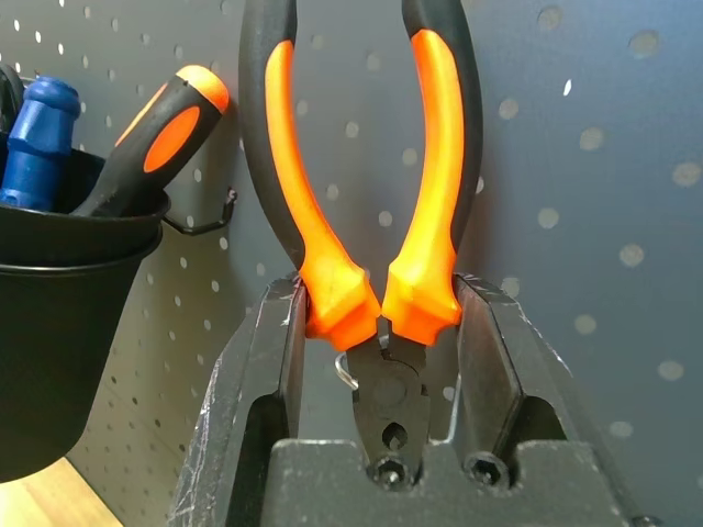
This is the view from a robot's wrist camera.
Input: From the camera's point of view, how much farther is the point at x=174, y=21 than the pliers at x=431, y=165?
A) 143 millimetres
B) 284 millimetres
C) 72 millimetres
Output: C)
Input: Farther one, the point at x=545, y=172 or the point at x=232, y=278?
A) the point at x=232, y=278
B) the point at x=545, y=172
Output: A)
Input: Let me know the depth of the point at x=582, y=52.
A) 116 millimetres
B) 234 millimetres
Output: A)
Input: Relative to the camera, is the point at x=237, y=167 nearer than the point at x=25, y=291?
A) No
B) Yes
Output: A)
